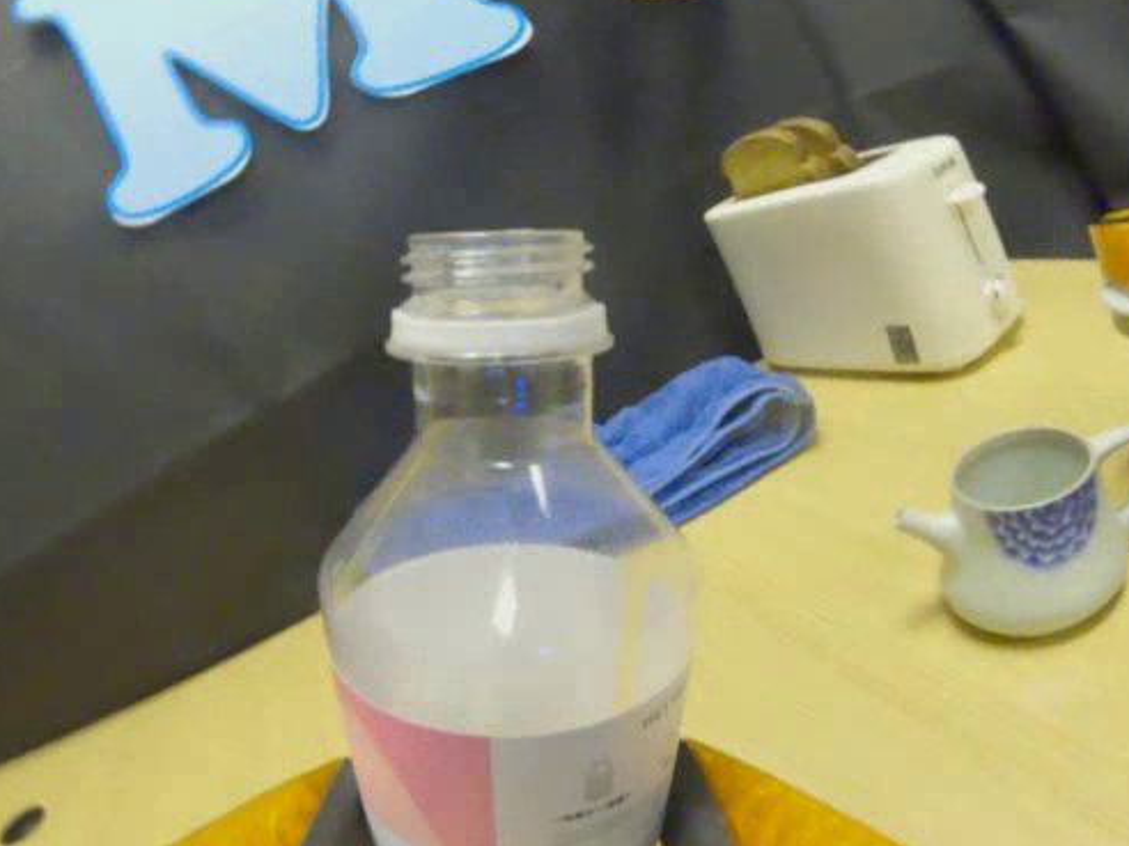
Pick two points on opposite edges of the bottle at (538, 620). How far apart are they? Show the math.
Real size ≈ 5.3 cm
Opposite edges: (324, 620), (689, 620)
Apparent size = 689 − 324 = 365 px
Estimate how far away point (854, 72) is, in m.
0.590
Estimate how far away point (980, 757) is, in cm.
20.5
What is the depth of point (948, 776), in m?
0.207
